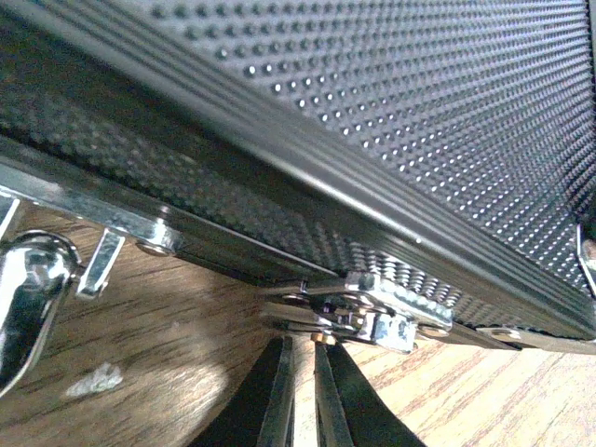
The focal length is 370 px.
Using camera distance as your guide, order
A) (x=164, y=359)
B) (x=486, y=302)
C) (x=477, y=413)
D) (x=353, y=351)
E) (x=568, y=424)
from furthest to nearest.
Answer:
(x=568, y=424), (x=477, y=413), (x=353, y=351), (x=164, y=359), (x=486, y=302)

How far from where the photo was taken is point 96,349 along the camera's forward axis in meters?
0.076

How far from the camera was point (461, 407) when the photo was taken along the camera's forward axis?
134 millimetres

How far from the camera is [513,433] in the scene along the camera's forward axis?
0.147 meters

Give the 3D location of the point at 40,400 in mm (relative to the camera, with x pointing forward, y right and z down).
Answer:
(69, -50, 34)

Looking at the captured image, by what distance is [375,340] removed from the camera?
0.240 feet

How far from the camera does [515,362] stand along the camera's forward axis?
0.158 meters

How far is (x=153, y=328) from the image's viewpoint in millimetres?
83

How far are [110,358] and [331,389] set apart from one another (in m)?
0.048

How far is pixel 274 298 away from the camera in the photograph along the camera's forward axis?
9.3cm

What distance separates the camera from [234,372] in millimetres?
91

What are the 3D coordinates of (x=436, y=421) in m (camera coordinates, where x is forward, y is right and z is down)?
(0.125, 0.047, 0.068)

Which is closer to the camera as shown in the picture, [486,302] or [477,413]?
[486,302]

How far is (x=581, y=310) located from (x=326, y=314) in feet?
0.155

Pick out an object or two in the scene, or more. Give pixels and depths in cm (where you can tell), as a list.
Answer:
- chrome handle (28, 279): 5.7 cm
- silver latch (391, 312)
- small scrap (93, 380): 7.5 cm

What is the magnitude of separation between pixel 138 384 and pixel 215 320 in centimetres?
2.2

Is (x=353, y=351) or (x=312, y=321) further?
(x=353, y=351)

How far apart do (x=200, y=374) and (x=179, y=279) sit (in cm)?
2.3
